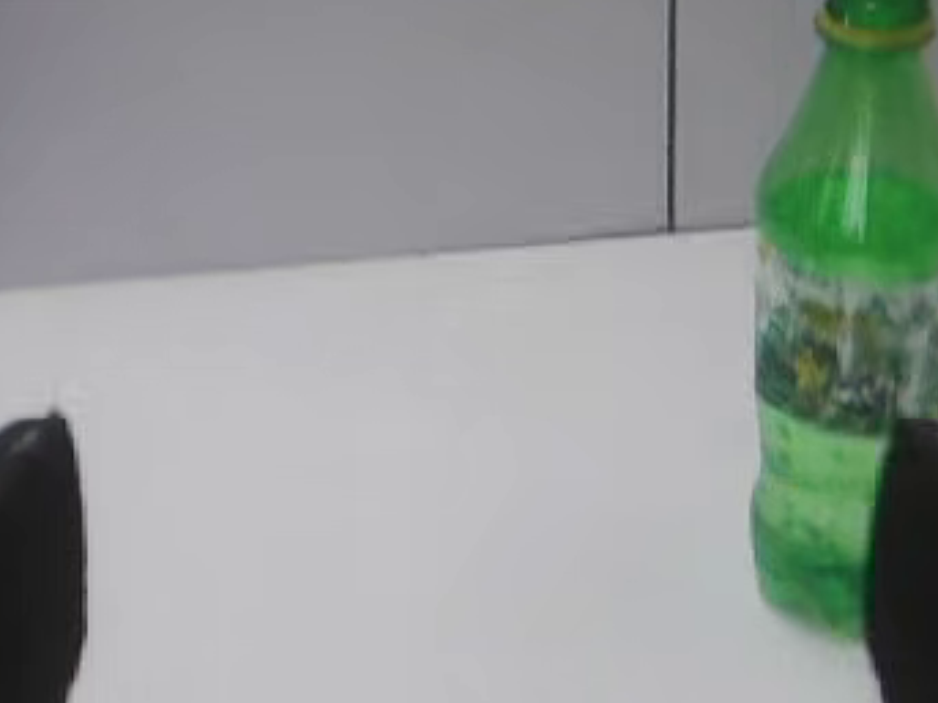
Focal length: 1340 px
what's the side-to-side gap from the fingers to the bottle @ (x=865, y=206)
Answer in cm. Roughly is fine. Just the number. Use signs: + is right.
Answer:
11
In the direction the fingers point, how far is the bottle @ (x=865, y=206) ahead of the jaws? Answer in cm. Roughly is fine. Just the number.
Answer:
24
